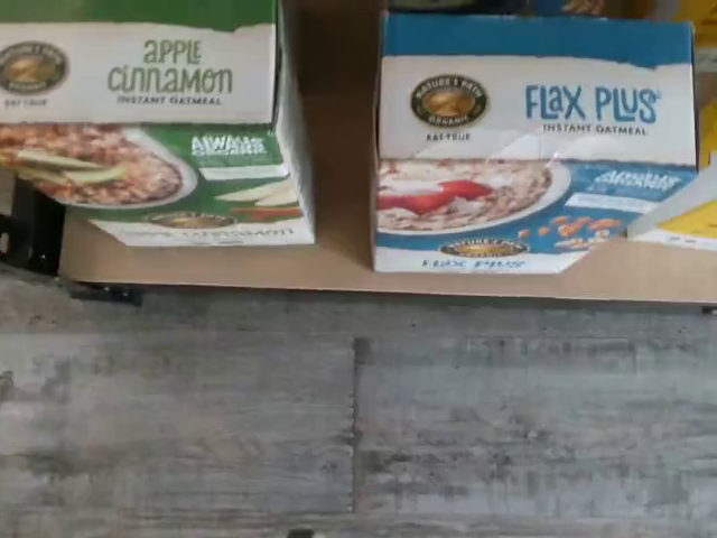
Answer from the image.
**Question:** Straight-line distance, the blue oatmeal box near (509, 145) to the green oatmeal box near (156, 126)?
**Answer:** 13.6cm

